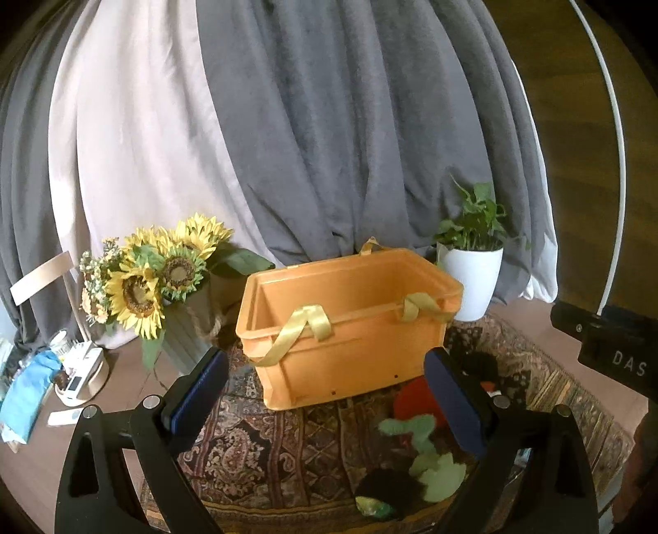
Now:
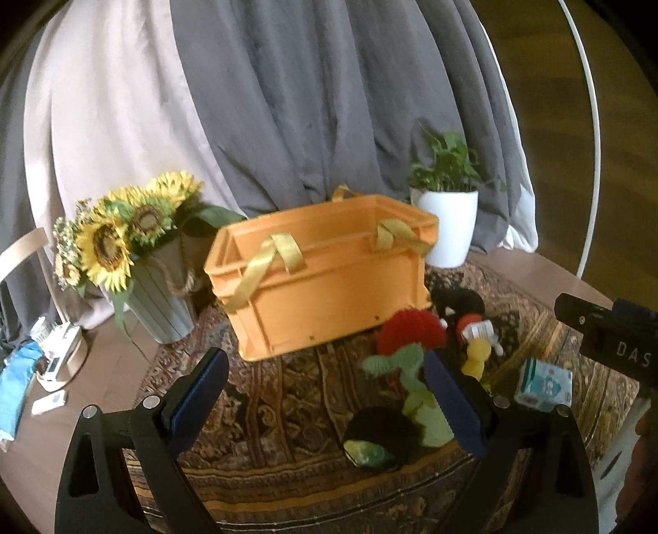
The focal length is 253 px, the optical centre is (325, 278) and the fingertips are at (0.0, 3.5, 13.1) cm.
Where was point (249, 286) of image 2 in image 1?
[280, 352]
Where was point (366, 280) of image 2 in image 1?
[389, 345]
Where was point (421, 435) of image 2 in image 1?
[423, 491]
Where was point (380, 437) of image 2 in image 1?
[388, 496]
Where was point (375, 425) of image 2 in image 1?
[385, 486]
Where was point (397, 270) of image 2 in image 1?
[420, 336]
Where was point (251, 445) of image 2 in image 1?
[271, 488]
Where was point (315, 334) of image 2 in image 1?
[337, 390]
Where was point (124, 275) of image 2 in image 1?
[155, 327]
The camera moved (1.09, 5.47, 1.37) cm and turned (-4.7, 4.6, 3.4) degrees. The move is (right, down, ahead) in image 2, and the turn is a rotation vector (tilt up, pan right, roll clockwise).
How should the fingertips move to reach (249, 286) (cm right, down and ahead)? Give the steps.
In image 1: (280, 352)
Lens distortion: too large to triangulate
Depth by eye ≈ 25.6 cm
Right of the camera ≈ -7.9 cm
Down from the camera ≈ 0.8 cm
Offset = (right, down, depth) - fingertips = (-7.9, 0.8, 25.6) - (0.0, 3.5, 13.1) = (-7.9, -2.7, 12.5) cm
If I closed now, would that point be between the fingertips? no
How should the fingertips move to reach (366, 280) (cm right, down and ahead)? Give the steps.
In image 1: (389, 345)
Lens distortion: too large to triangulate
Depth by eye ≈ 31.2 cm
Right of the camera = (x - centre x) × depth / focal length = (366 - 325) × 31.2 / 253 = 5.1 cm
Down from the camera = (y - centre y) × depth / focal length = (280 - 278) × 31.2 / 253 = 0.2 cm
Offset = (right, down, depth) - fingertips = (5.1, 0.2, 31.2) - (0.0, 3.5, 13.1) = (5.1, -3.3, 18.1) cm
If I closed now, would that point be between the fingertips? no
